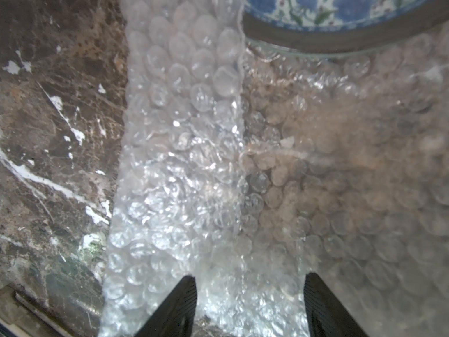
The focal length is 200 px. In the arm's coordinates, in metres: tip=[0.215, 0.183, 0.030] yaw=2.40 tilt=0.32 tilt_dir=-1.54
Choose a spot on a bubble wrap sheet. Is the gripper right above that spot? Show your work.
Bubble wrap sheet: at (354, 172)
Where the gripper would land: (259, 255)
Error right in the image ≈ 0.046 m
Error up in the image ≈ 0.050 m
Image right, in the arm's axes = (cos(yaw), sin(yaw)) = (cos(2.40), sin(2.40)) = (-0.737, 0.675)
Image up, in the arm's axes = (-sin(yaw), cos(yaw)) = (-0.675, -0.737)
Move = error right · image right + error up · image up = 0.046 · (-0.737, 0.675) + 0.050 · (-0.675, -0.737) = (-0.068, -0.006) m
Target = tip + move = (0.215, 0.183) + (-0.068, -0.006) = (0.147, 0.177) m
Length of the move = √((-0.068)² + (-0.006)²) = 0.068 m
Lined up (within 0.02 m)? 0.068 ≥ 0.02, so no
